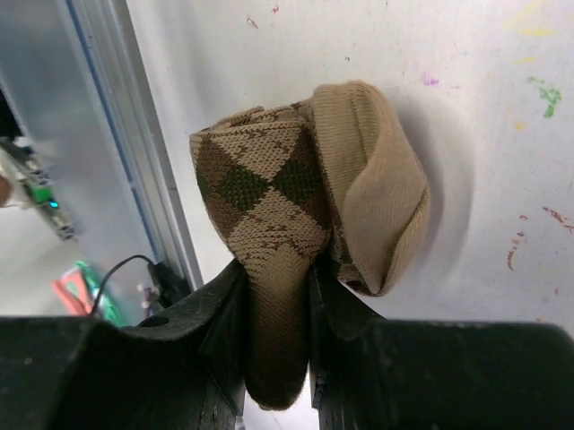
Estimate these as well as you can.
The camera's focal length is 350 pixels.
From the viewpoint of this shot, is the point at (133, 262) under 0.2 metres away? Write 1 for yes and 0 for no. 0
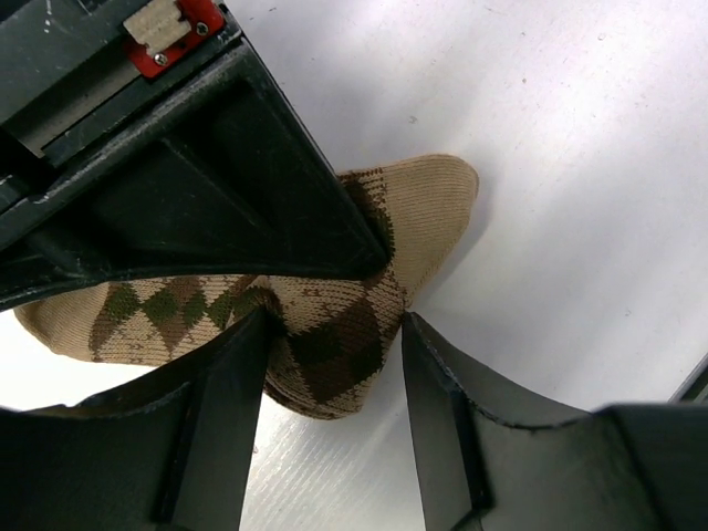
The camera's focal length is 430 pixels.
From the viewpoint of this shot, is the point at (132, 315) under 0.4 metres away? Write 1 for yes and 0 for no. 1
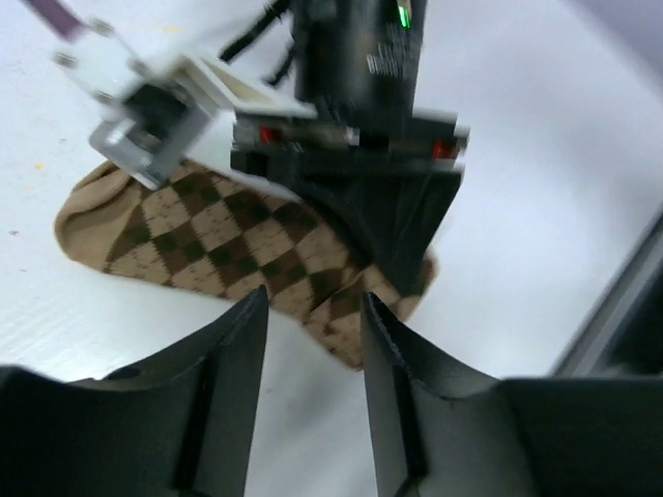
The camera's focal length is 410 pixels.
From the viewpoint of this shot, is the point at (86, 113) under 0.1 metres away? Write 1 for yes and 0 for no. 0
